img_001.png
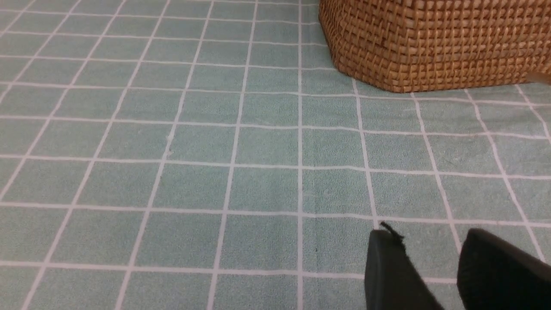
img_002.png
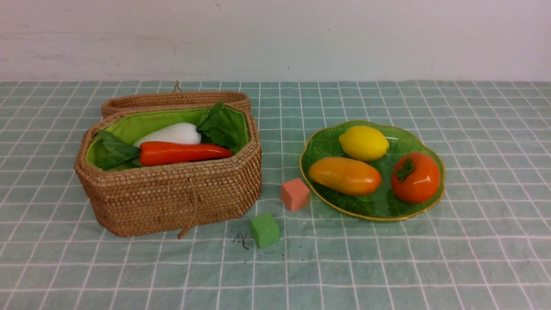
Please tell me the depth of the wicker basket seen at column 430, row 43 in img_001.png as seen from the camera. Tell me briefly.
301 mm from the camera.
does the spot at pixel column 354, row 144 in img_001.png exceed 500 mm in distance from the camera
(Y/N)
N
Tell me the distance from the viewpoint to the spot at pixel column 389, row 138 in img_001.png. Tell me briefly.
Close to 297 mm.
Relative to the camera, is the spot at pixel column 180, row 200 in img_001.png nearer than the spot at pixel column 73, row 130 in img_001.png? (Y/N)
Y
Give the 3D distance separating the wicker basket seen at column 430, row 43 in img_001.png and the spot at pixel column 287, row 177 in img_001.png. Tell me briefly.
Straight line: 153 mm.
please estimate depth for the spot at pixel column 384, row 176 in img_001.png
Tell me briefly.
272 mm from the camera.
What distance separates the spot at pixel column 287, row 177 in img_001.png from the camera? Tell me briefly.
270 mm or so.
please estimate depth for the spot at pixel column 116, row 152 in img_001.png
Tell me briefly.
About 286 mm.
